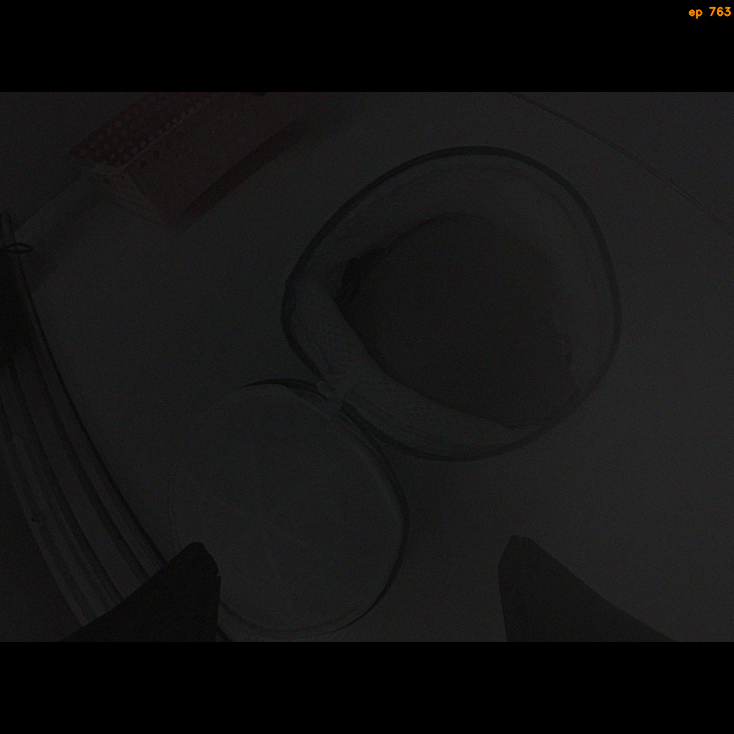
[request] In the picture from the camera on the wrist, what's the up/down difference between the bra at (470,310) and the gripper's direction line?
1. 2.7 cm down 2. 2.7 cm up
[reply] 2.
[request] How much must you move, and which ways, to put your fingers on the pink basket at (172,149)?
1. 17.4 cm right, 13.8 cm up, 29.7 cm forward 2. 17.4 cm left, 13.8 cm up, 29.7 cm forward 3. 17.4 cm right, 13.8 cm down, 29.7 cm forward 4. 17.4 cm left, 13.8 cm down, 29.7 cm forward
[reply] 2.
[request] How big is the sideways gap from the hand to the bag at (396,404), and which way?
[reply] 1.7 cm right.
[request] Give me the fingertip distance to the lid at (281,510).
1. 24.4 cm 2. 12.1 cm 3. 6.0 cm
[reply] 2.
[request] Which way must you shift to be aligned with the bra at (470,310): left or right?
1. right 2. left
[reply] 1.
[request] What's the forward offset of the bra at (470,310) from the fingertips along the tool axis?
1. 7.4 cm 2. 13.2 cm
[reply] 2.
